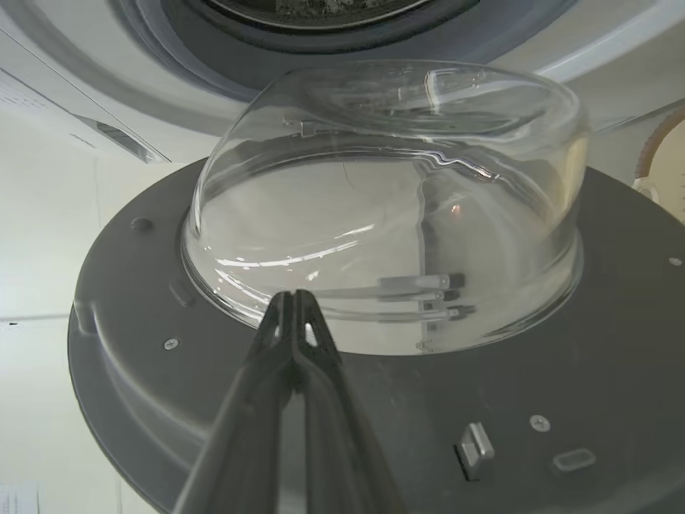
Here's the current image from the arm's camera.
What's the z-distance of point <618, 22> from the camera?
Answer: roughly 0.297 m
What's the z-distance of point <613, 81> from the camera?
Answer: roughly 0.387 m
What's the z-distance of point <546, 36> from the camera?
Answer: roughly 0.319 m
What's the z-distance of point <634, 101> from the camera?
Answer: roughly 0.428 m
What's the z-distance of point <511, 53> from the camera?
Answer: roughly 0.342 m
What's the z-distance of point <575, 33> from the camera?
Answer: roughly 0.316 m
